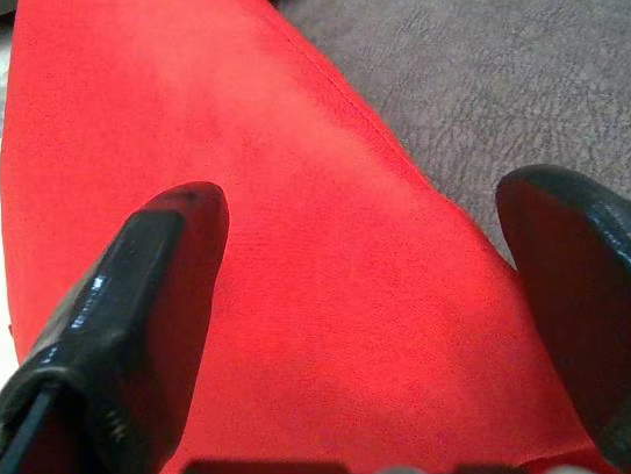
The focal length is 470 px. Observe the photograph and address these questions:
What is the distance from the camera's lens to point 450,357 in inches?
4.03

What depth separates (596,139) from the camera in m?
0.146

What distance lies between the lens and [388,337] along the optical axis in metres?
0.110

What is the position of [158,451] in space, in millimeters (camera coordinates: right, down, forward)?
(-22, 30, 67)

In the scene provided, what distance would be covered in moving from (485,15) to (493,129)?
56 mm

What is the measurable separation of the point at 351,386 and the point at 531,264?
4.9cm

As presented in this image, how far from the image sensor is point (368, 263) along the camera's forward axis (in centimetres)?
11.7

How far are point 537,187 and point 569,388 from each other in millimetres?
35

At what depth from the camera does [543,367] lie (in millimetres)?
92

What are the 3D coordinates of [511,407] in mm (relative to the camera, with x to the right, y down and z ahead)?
(39, 33, 95)

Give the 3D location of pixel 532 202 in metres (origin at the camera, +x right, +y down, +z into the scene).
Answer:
(0.040, -0.006, 0.089)

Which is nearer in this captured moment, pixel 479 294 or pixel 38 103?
pixel 479 294

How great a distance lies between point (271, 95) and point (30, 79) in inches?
7.34

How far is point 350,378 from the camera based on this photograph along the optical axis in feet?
0.371

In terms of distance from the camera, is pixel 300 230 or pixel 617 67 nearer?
pixel 300 230

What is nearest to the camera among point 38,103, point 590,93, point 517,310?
point 517,310

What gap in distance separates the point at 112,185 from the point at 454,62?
144 millimetres

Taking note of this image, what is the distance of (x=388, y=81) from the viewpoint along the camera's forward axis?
6.95 inches

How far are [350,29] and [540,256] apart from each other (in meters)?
0.146

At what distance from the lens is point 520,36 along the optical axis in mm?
171

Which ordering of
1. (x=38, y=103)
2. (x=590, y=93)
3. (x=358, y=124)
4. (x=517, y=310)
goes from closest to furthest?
(x=517, y=310) < (x=358, y=124) < (x=590, y=93) < (x=38, y=103)

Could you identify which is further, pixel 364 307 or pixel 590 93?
pixel 590 93

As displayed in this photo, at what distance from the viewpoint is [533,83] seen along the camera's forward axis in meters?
0.160
